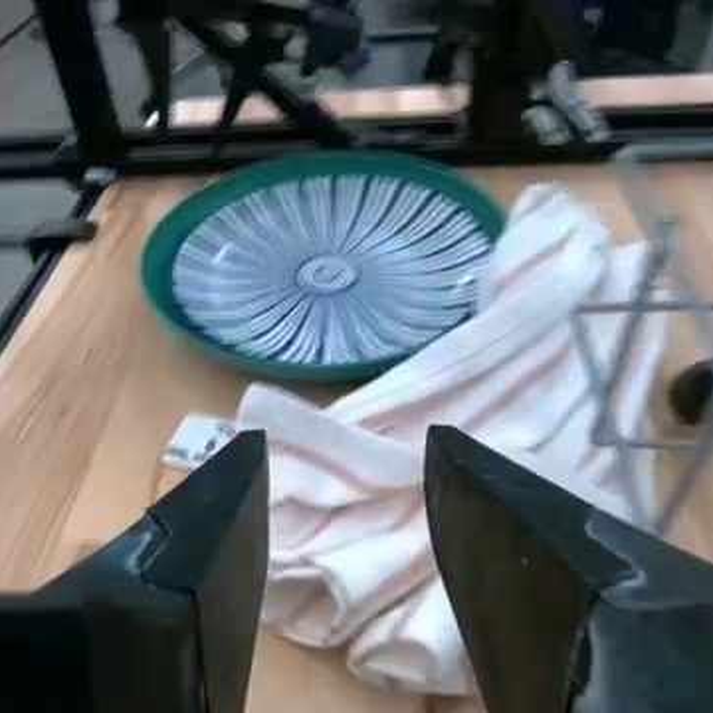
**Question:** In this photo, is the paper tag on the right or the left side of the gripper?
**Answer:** left

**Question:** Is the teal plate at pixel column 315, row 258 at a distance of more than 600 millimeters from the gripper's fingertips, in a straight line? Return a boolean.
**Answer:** false

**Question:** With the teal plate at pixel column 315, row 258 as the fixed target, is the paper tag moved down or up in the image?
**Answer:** up

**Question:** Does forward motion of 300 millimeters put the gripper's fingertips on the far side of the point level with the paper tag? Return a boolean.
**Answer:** true

